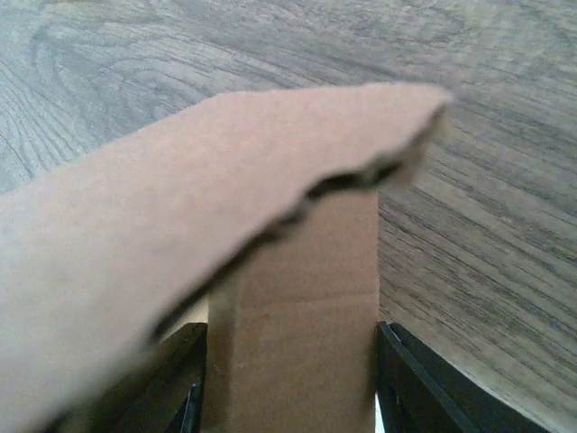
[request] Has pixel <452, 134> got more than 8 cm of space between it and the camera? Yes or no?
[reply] Yes.
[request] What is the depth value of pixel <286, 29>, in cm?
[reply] 17 cm.
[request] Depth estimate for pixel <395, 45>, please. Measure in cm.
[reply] 14 cm.
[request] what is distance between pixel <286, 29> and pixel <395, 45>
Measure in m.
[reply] 0.06 m.
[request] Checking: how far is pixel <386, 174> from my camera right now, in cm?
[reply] 14 cm.
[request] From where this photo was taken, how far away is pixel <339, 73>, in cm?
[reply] 15 cm.
